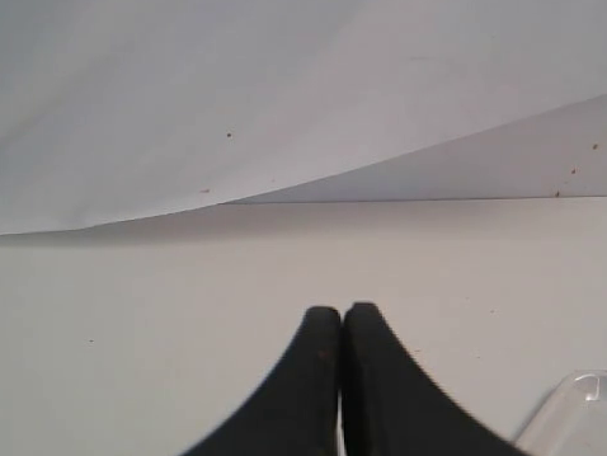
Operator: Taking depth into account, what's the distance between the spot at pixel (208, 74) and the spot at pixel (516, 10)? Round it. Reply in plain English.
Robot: It's about 28 cm.
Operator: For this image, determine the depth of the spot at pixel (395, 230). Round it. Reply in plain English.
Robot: Around 64 cm.
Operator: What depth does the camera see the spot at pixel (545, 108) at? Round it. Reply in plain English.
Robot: Around 57 cm.
